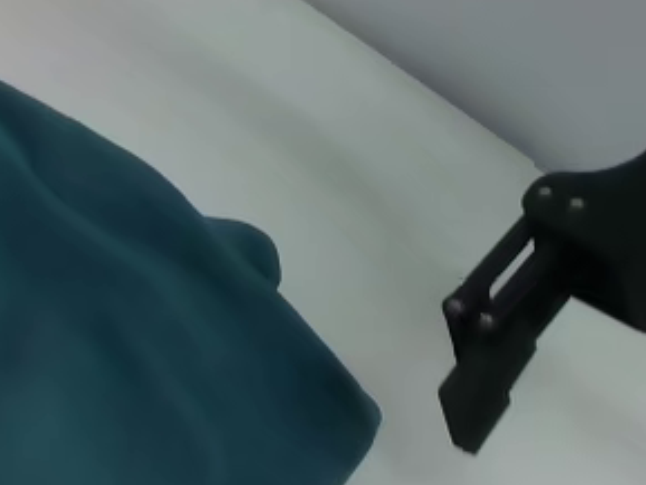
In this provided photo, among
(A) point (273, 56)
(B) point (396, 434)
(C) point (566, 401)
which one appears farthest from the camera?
(A) point (273, 56)

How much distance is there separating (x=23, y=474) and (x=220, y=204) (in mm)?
211

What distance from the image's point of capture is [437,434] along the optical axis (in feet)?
1.59

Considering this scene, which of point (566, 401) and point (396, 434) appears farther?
point (566, 401)

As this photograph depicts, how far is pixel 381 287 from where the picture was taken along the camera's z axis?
1.826ft

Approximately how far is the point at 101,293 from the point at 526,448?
18.8 centimetres

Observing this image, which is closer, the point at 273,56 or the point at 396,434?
the point at 396,434

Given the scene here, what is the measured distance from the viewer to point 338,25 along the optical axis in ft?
2.66

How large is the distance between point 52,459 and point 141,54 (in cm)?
30.0

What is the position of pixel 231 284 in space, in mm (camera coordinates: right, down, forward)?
(-29, 13, 426)

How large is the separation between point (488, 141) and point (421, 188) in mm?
126

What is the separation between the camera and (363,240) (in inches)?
23.00

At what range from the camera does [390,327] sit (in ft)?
1.74

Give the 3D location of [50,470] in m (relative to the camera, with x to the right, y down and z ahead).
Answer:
(-0.070, 0.059, 0.349)

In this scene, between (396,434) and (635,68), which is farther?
(635,68)

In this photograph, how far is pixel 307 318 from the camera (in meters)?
0.50

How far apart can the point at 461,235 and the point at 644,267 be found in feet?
1.07

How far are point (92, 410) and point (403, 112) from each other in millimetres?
397

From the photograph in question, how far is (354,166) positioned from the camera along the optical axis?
644 millimetres

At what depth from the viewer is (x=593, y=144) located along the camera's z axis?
797mm

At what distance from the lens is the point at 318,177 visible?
61.2 cm

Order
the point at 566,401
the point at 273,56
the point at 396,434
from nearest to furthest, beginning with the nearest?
the point at 396,434
the point at 566,401
the point at 273,56

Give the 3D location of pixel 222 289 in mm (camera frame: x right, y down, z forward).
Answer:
(-32, 15, 425)
